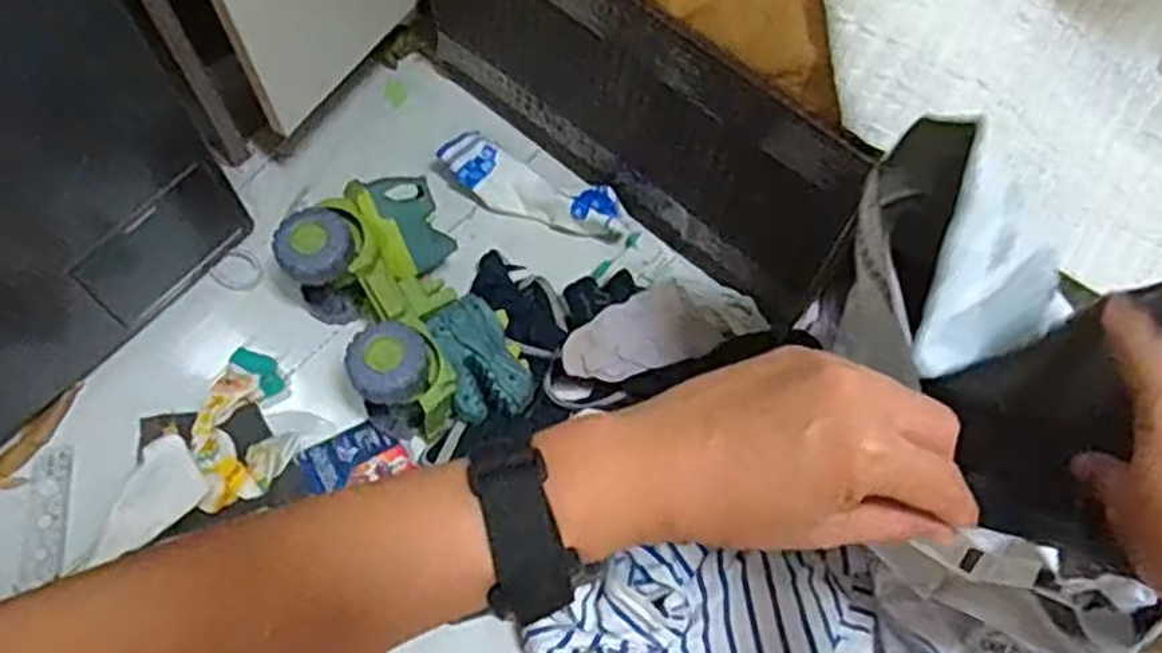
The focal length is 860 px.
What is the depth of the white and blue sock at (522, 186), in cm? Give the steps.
Edge pixels: (436, 150), (632, 233)
True span ≈ 19.2 cm
Apparent span = sqrt((632 - 436)^2 + (233 - 150)^2) = 213 px
Distance from the camera = focal length * true span / apparent span = 860 * 19.2 / 213 = 77.5 cm
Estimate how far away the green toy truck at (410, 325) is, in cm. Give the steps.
Edge pixels: (345, 186), (484, 418)
True span ≈ 21.6 cm
Apparent span = sqrt((484 - 345)^2 + (418 - 186)^2) = 270 px
Distance from the camera = focal length * true span / apparent span = 860 * 21.6 / 270 = 68.8 cm
